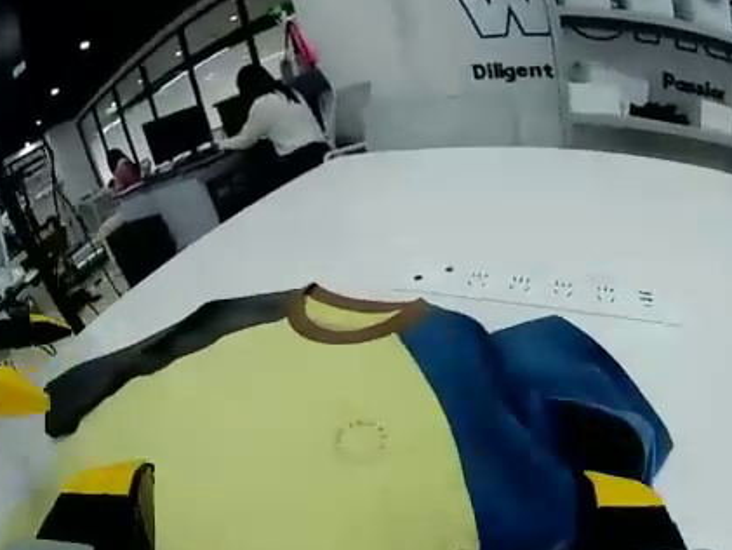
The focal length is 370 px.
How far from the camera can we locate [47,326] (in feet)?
0.79

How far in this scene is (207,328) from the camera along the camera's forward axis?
359mm

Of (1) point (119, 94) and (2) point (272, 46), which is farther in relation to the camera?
(1) point (119, 94)

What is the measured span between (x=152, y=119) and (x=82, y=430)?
5.30 m

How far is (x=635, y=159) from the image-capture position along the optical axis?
62.0cm

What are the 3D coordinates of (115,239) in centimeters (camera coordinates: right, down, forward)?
(-185.6, -30.7, 226.8)

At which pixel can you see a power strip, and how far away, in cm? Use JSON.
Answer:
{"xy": [545, 293], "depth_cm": 30.6}

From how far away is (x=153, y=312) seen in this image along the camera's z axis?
1.451 ft

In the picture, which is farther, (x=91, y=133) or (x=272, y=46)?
(x=91, y=133)

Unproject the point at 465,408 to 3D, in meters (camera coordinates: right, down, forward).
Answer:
(0.062, 0.081, 0.210)

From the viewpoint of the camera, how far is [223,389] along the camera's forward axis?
27.8cm

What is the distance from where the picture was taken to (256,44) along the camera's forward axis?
306.7cm

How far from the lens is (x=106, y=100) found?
4281 mm

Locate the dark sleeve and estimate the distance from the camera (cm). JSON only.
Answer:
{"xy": [153, 352], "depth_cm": 33.5}

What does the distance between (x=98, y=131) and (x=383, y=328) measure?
6.86 metres

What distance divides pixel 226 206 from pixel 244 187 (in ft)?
0.57

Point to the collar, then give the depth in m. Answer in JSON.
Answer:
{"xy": [345, 321], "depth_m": 0.326}

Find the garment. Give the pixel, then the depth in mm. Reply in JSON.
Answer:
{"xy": [301, 498], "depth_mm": 182}

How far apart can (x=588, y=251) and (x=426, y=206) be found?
0.833 feet

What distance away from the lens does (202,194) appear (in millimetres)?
1932

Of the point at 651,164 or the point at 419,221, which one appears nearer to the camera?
the point at 419,221
